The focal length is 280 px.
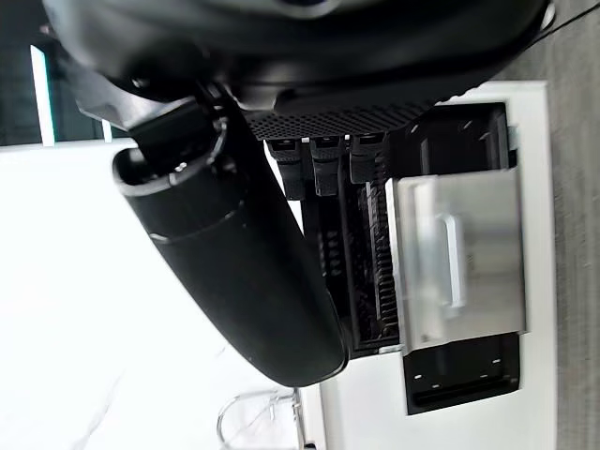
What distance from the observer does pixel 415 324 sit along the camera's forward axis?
0.452 meters

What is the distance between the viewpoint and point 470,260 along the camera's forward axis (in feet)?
1.483

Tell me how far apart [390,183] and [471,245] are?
163mm

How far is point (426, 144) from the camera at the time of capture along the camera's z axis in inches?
18.10

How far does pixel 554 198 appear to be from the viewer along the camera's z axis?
763 millimetres

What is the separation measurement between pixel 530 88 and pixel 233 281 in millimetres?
976

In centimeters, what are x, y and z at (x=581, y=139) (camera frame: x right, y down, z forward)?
(71.0, -23.8, 70.3)

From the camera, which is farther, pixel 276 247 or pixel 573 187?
pixel 573 187

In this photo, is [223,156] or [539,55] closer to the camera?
[223,156]

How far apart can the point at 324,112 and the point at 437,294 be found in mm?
457

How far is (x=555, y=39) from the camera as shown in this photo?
71.9 cm

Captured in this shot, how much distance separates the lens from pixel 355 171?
0.170 metres

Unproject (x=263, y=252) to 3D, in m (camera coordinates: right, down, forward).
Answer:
(-0.008, 0.004, 0.061)

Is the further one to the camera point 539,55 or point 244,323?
point 539,55

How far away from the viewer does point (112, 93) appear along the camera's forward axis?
0.050 m

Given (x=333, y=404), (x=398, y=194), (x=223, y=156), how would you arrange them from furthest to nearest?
(x=333, y=404) → (x=398, y=194) → (x=223, y=156)

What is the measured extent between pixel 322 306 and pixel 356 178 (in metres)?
0.117

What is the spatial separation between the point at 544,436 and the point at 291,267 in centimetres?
111.0

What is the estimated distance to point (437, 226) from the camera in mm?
449

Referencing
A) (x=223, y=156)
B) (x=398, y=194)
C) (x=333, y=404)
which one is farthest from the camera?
(x=333, y=404)

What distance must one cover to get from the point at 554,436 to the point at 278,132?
1.148 m

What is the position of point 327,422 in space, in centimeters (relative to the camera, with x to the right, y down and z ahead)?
(6.8, 45.0, 67.6)

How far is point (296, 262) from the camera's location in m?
0.067
